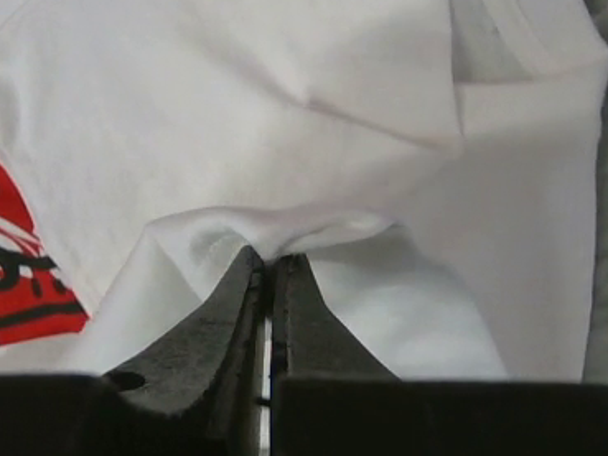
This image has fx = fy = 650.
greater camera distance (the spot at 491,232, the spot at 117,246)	spot at 117,246
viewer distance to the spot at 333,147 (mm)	263
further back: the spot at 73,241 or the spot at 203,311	spot at 73,241
